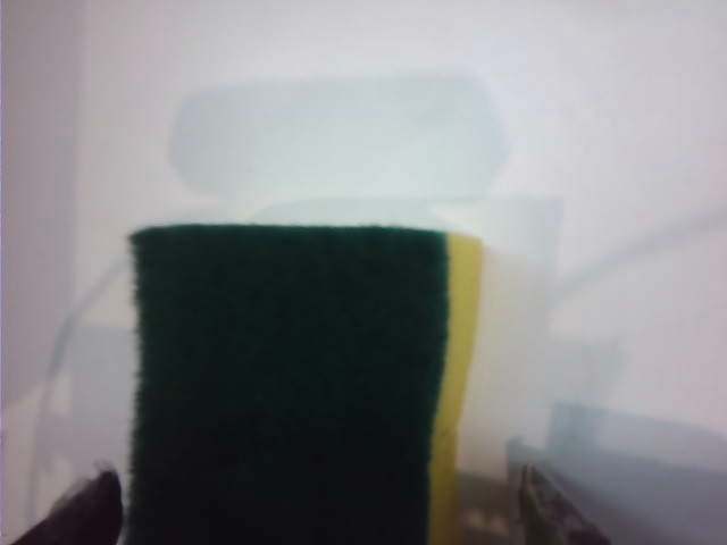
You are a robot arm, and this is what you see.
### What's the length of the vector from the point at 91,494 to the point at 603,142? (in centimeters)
Just about 11.5 cm.

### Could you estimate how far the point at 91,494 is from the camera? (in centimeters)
Roughly 8.5 cm from the viewpoint.

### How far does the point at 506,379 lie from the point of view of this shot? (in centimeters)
It's about 11.3 cm away.

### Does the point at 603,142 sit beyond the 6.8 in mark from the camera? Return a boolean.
False

